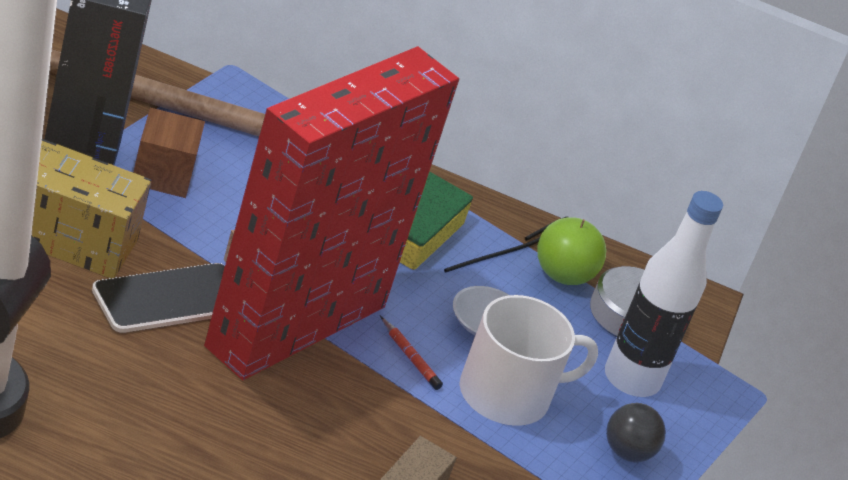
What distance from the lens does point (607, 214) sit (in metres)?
2.90

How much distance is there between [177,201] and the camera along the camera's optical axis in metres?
2.35

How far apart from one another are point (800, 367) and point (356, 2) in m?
1.03

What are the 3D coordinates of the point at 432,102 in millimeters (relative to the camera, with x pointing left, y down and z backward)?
(-8, -125, -2121)

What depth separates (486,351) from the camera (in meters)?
2.19

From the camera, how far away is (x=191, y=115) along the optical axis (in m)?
2.46

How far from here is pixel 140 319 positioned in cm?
219.7

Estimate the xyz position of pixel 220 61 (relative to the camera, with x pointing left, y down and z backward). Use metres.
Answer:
(0.259, -0.227, -2.963)

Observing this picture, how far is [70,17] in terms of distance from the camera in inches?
87.55

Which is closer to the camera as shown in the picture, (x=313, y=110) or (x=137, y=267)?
(x=313, y=110)

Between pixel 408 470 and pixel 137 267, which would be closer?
pixel 408 470

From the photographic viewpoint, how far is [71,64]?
225.8cm

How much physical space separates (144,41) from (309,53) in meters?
0.23

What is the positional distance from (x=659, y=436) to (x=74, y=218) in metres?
0.59

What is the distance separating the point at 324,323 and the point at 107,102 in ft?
1.01

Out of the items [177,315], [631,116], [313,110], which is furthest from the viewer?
[631,116]

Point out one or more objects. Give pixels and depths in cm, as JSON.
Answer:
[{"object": "box", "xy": [87, 209], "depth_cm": 220.0}, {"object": "mug", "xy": [512, 375], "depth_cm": 218.8}]

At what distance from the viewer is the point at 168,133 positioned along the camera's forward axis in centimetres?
234.1
